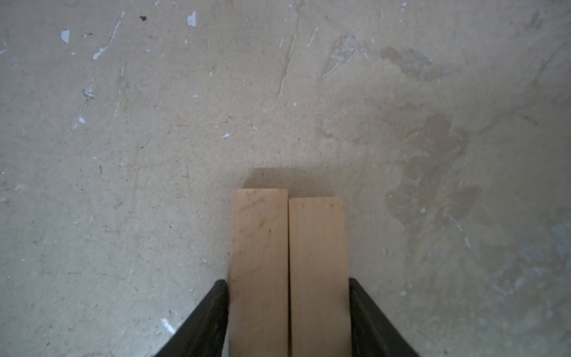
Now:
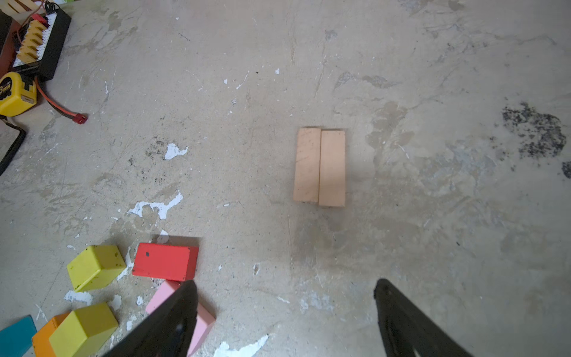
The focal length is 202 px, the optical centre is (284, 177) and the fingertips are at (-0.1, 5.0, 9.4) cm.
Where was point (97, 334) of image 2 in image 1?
out of view
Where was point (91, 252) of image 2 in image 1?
out of view
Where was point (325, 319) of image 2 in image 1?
out of view
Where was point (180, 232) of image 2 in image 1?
out of view
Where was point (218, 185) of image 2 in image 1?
[59, 313]
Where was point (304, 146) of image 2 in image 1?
[249, 240]
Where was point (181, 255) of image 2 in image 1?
out of view
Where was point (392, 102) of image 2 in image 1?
[440, 117]
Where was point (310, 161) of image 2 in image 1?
[266, 277]
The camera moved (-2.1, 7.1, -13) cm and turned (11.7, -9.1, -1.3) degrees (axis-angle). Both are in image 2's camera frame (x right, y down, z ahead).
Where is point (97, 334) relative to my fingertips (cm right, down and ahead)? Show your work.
Match in image 1: out of view, so can't triangulate
Depth by eye ~ 18.3 cm
Right of the camera ~ -17.2 cm
Down from the camera ~ 13.5 cm
Offset = (right, down, depth) - fingertips = (-17.2, 13.5, 18.3) - (-0.1, 5.0, 9.4) = (-17.1, 8.5, 8.9) cm
Is that point where the fingertips would close? no
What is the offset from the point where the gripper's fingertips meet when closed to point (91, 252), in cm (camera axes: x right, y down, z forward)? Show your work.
Match in image 1: out of view, so can't triangulate
Depth by eye ~ 19.9 cm
Right of the camera ~ -19.2 cm
Down from the camera ~ 7.0 cm
Offset = (right, down, depth) - fingertips = (-19.2, 7.0, 19.9) - (-0.1, 5.0, 9.4) = (-19.1, 2.0, 10.5) cm
Is that point where the fingertips would close? no
